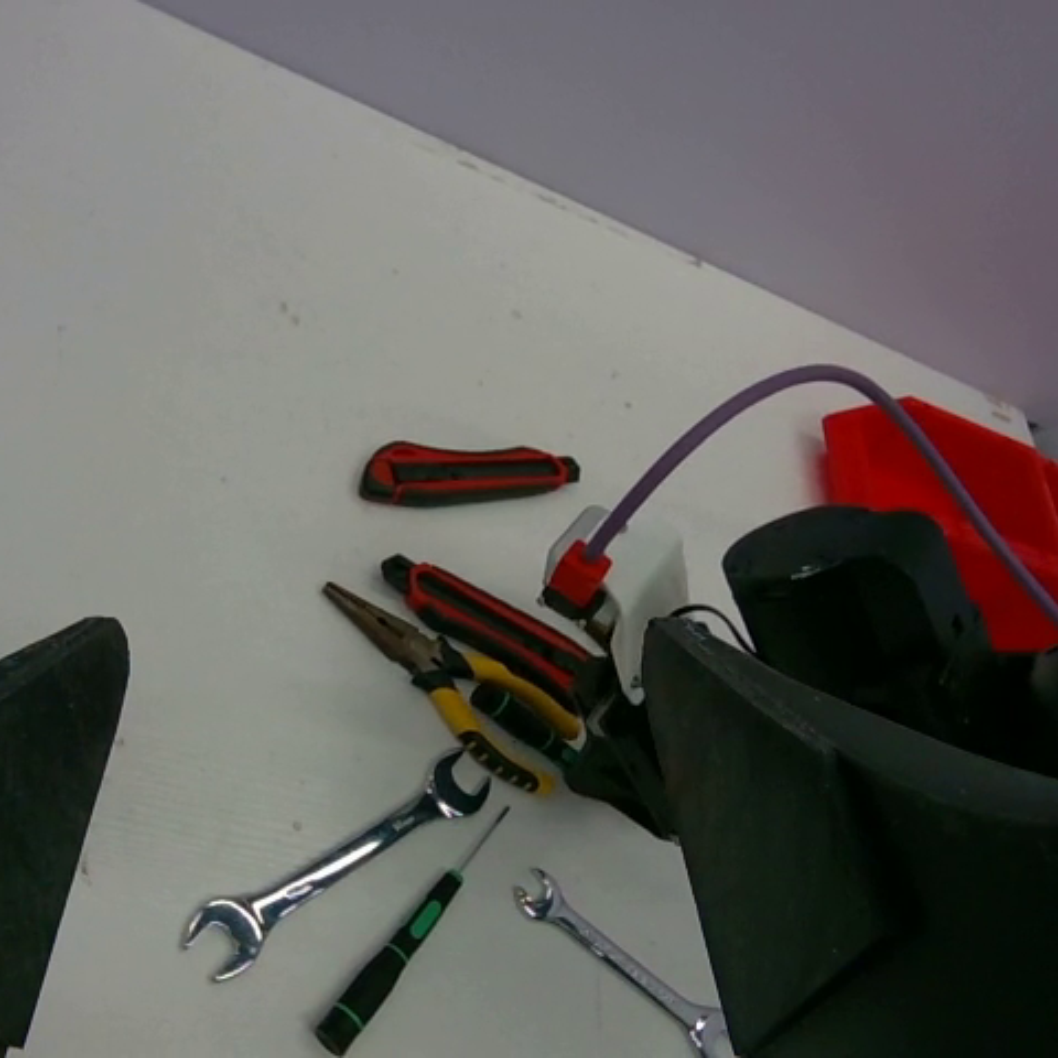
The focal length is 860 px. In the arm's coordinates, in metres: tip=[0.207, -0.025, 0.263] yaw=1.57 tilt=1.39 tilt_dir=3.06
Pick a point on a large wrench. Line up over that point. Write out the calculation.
Large wrench: pixel (245, 915)
Going straight down, the gripper lands at: (150, 853)
Gap right in the picture ≈ 0.044 m
Gap up in the picture ≈ -0.025 m
Picture right, in the arm's axes = (cos(yaw), sin(yaw)) = (cos(1.57), sin(1.57)) = (0.001, 1.000)
Picture up, in the arm's axes = (-sin(yaw), cos(yaw)) = (-1.000, 0.001)
Move = gap right * picture right + gap up * picture up = 0.044 * (0.001, 1.000) + (-0.025) * (-1.000, 0.001) = (0.025, 0.044) m
New position = tip + move = (0.207, -0.025) + (0.025, 0.044) = (0.232, 0.019) m
Distance to move = sqrt(0.025^2 + 0.044^2) = 0.051 m
Lined up before moving (within 0.02 m)? 0.051 >= 0.02, so no
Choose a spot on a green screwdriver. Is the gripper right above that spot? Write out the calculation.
Green screwdriver: pixel (362, 997)
Going straight down, the gripper lands at: (150, 853)
Gap right in the picture ≈ 0.097 m
Gap up in the picture ≈ -0.057 m
Picture right, in the arm's axes = (cos(yaw), sin(yaw)) = (cos(1.57), sin(1.57)) = (0.001, 1.000)
Picture up, in the arm's axes = (-sin(yaw), cos(yaw)) = (-1.000, 0.001)
Move = gap right * picture right + gap up * picture up = 0.097 * (0.001, 1.000) + (-0.057) * (-1.000, 0.001) = (0.057, 0.097) m
New position = tip + move = (0.207, -0.025) + (0.057, 0.097) = (0.264, 0.072) m
Distance to move = sqrt(0.057^2 + 0.097^2) = 0.113 m
Lined up (within 0.02 m)? 0.113 >= 0.02, so no
